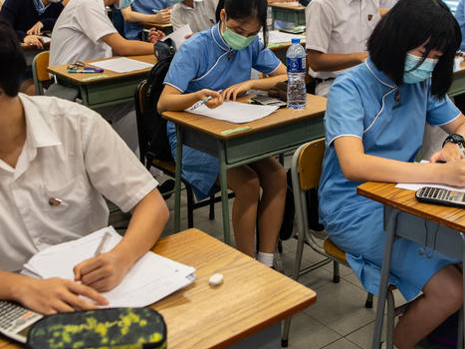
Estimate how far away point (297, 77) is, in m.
2.730
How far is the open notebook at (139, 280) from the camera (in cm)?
134.6
